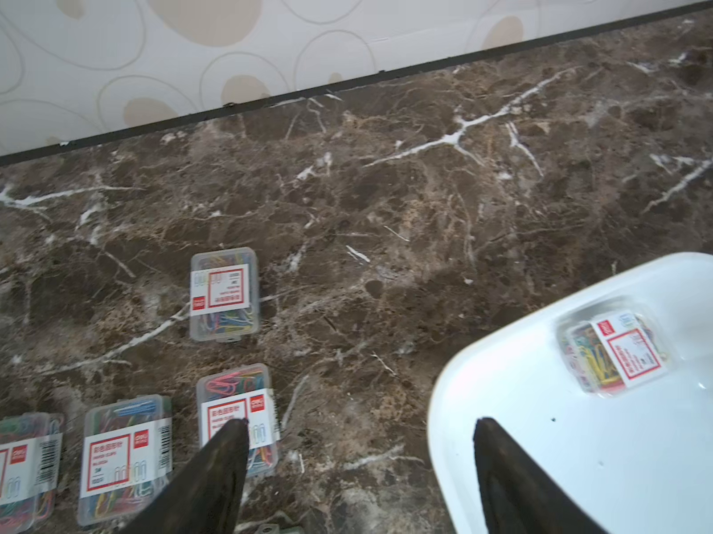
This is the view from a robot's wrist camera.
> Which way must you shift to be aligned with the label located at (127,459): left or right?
Left.
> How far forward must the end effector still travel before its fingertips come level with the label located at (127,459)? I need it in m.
Roughly 0.066 metres.
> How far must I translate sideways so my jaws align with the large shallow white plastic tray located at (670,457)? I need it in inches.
Right by 9.1 inches.
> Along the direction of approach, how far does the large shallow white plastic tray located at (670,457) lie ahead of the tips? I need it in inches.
Roughly 3.0 inches.
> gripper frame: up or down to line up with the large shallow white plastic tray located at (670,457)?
Down.
